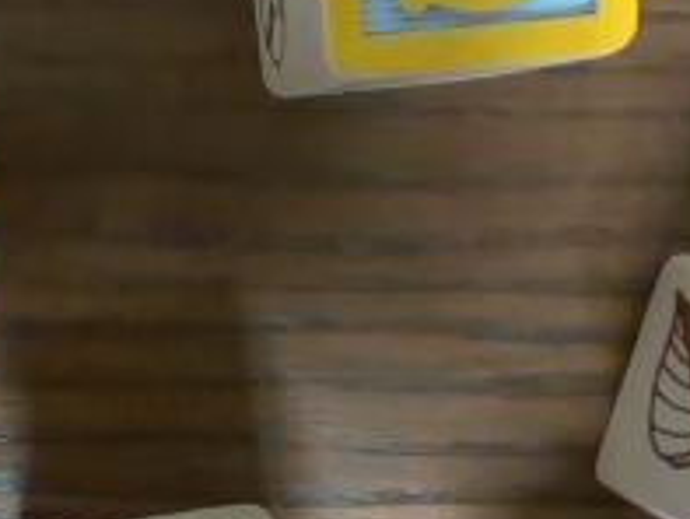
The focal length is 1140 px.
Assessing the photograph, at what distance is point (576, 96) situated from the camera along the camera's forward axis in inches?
5.65

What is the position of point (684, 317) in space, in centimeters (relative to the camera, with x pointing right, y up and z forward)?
(3.8, -0.7, 14.0)

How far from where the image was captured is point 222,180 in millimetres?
132

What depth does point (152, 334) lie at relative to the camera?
0.132 meters

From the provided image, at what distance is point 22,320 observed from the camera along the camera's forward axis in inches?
5.01

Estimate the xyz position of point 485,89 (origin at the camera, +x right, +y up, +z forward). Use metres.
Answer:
(0.016, 0.020, 0.140)

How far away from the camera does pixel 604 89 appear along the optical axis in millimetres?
144

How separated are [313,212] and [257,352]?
0.058ft

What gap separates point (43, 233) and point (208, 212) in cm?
1.9

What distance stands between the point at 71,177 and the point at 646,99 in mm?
70

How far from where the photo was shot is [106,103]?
5.04 inches

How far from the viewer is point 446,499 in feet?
0.470

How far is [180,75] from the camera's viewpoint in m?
0.130

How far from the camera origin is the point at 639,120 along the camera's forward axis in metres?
0.146

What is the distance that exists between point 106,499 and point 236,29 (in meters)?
0.057

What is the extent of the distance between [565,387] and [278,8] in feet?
0.196

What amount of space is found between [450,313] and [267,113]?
3.3 cm

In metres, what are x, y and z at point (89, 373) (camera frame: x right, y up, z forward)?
(-0.030, -0.013, 0.130)
